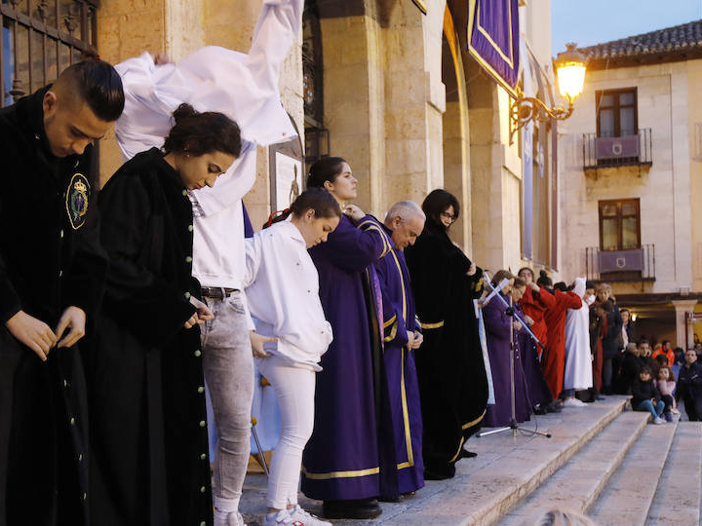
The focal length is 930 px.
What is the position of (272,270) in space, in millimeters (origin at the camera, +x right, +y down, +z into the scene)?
(-390, 36, 4636)

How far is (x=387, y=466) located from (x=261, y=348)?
4.60 feet

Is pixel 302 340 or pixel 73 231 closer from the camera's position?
pixel 73 231

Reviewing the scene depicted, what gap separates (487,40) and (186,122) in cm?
1000

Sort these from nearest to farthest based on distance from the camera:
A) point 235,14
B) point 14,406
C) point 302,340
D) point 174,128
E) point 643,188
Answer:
point 14,406 < point 174,128 < point 302,340 < point 235,14 < point 643,188

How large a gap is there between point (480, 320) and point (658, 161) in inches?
1055

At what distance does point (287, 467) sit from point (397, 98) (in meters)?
8.53

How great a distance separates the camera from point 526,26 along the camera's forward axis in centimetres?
2199

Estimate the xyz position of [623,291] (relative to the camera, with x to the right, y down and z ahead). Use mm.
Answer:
(9965, 1052, 34315)

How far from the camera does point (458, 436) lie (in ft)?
21.1

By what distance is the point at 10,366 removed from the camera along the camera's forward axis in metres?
2.71

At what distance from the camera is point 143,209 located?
335 cm

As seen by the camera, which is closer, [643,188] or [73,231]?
[73,231]

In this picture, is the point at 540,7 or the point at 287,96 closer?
the point at 287,96

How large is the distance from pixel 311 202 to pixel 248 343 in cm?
111

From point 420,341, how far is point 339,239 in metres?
1.03

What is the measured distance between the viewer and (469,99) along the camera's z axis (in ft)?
56.1

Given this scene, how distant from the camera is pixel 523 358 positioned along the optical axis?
38.1ft

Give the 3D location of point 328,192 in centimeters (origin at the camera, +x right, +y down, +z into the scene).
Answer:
(-12, -37, 483)

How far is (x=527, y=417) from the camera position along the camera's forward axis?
1054cm

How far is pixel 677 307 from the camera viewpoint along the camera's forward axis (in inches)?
1330

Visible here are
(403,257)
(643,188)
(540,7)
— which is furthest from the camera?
(643,188)

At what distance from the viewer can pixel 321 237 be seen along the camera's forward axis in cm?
476
